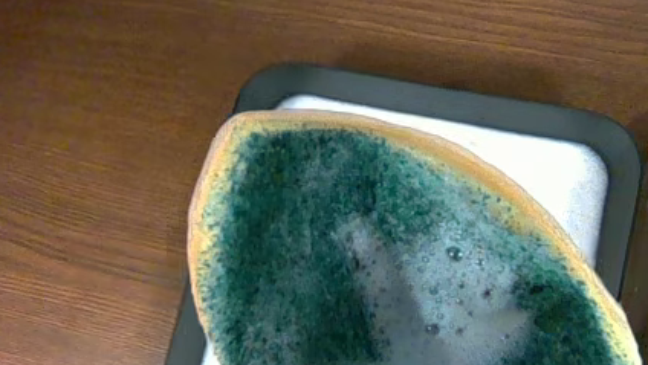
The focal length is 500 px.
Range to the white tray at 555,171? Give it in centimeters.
22.6 centimeters

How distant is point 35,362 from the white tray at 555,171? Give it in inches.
11.8 inches

